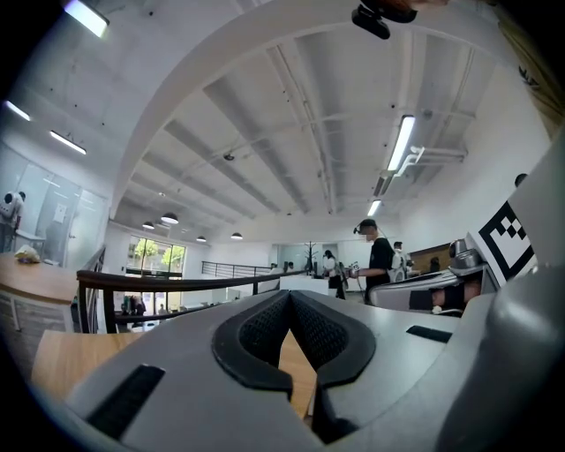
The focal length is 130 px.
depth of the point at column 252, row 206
The camera is 218.8in from the point at column 252, row 206.
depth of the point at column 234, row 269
The camera is 234.6in from the point at column 234, row 269.
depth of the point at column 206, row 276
The camera is 231.9in from the point at column 206, row 276.
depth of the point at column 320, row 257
The camera is 215.5in from the point at column 320, row 257.
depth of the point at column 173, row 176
The camera is 121.2in from the point at column 173, row 176.
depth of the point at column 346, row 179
The camera is 134.9in from the point at column 346, row 179.
